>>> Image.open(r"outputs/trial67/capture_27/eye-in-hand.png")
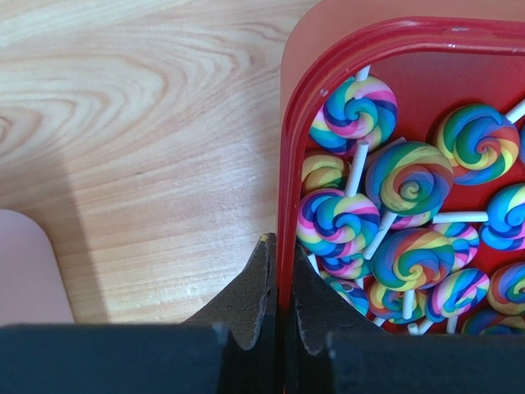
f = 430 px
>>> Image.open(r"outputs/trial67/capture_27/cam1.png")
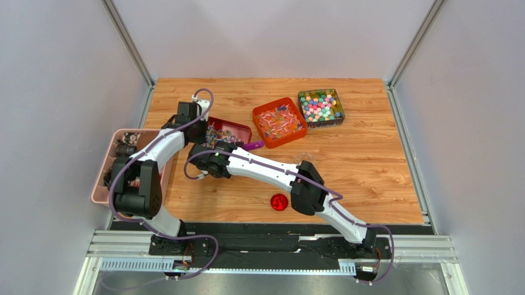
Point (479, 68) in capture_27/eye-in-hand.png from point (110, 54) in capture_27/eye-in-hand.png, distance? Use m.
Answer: About 0.169 m, straight-line.
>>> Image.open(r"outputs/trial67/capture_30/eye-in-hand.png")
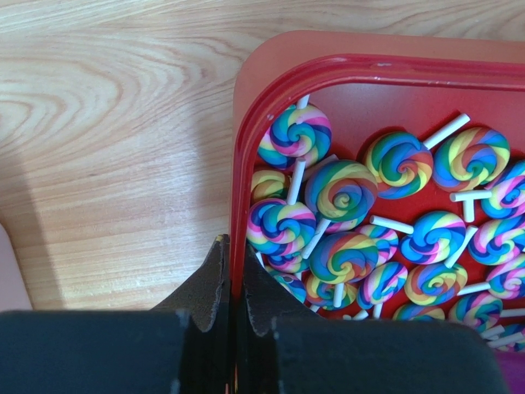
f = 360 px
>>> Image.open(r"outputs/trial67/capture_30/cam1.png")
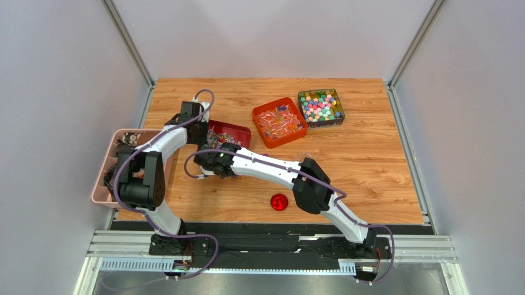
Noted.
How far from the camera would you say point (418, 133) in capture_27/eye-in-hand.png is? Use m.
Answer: About 0.135 m from the camera.
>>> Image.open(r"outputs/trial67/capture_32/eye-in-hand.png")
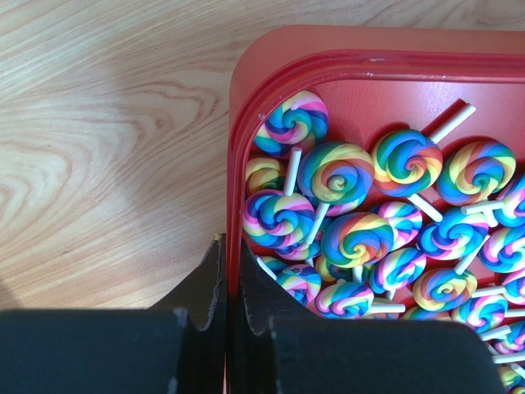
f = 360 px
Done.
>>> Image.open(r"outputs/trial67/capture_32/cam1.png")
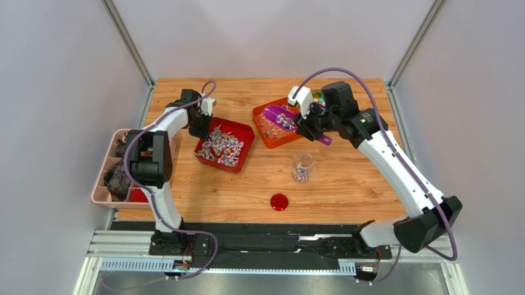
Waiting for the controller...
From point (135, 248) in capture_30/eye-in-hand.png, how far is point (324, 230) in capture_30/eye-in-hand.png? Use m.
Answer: 0.115 m or so.
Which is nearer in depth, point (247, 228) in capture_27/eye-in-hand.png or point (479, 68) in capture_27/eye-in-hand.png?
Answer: Point (479, 68) in capture_27/eye-in-hand.png is closest.
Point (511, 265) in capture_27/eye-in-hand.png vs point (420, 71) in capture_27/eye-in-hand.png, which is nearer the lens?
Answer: Should be point (420, 71) in capture_27/eye-in-hand.png.
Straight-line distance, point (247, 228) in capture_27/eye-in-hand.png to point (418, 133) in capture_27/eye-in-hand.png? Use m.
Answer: I'd say 0.113 m.
